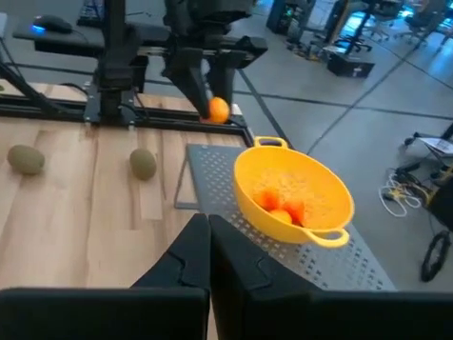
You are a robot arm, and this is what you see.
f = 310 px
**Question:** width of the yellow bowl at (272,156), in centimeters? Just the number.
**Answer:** 15.4

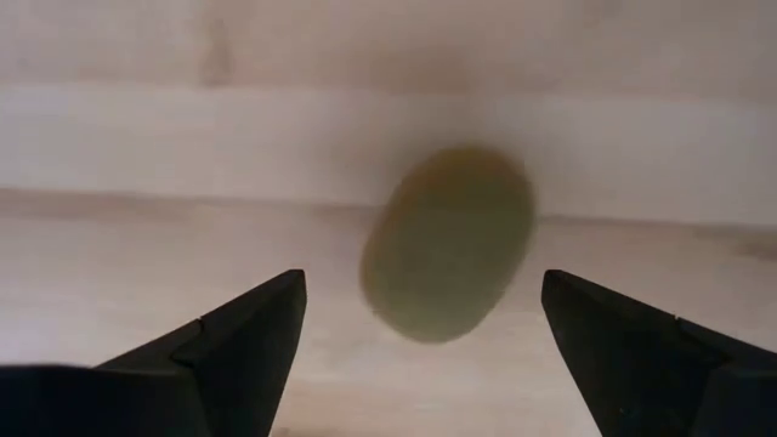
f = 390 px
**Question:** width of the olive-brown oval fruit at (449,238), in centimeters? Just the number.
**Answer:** 6.2

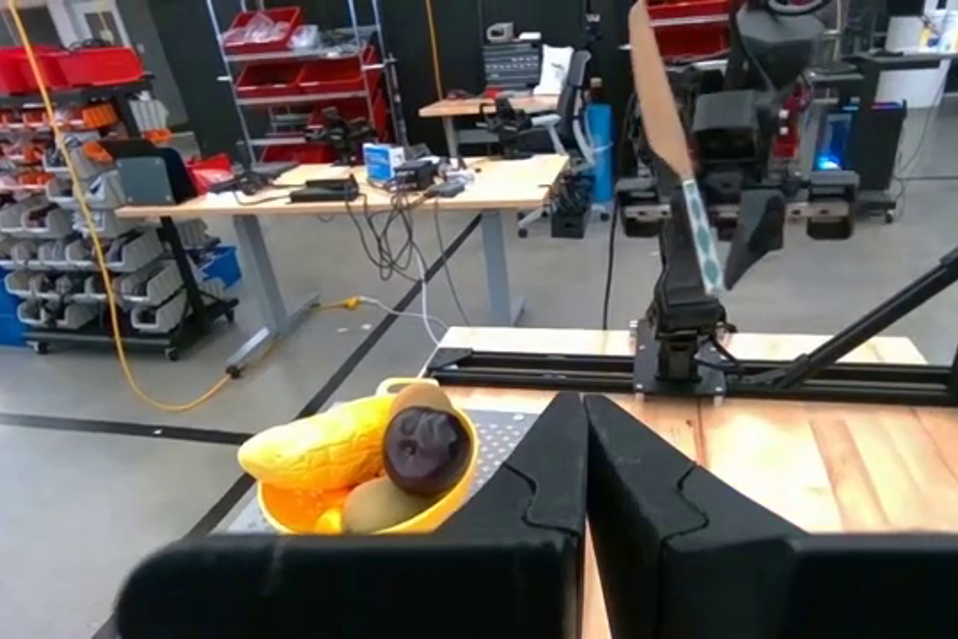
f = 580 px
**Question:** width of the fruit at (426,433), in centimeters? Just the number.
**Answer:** 5.5

